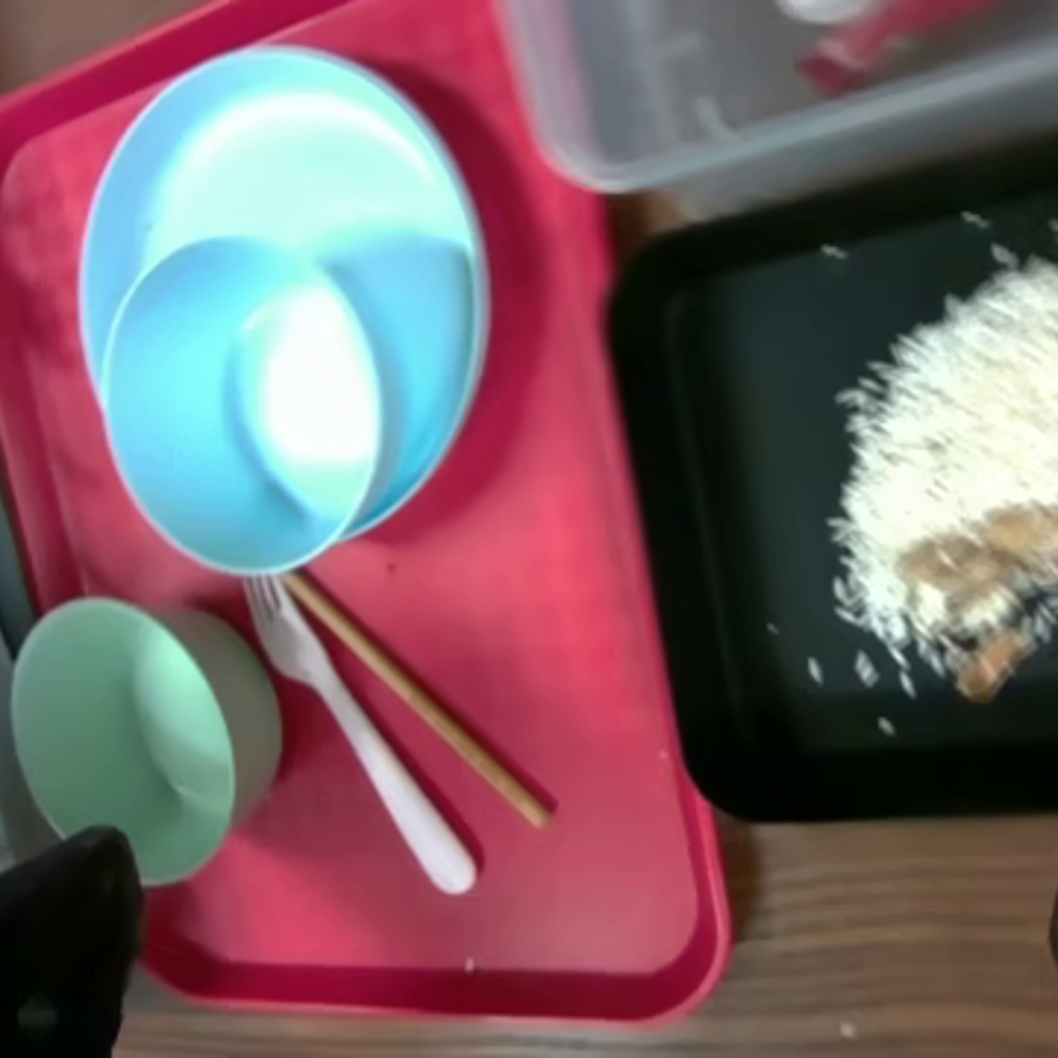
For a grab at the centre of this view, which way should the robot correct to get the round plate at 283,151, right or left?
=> left
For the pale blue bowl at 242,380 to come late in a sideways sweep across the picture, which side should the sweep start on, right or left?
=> right
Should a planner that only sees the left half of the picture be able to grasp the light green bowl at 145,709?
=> yes
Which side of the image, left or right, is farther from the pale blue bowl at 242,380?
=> right
